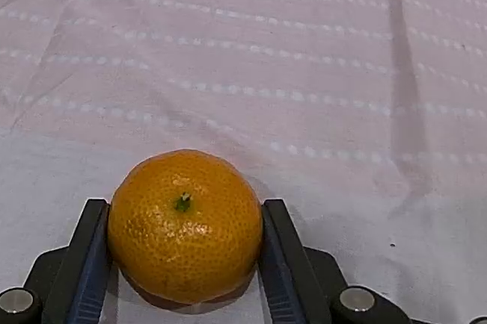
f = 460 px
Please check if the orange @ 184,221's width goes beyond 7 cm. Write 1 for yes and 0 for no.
0
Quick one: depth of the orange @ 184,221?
About 0.099 m
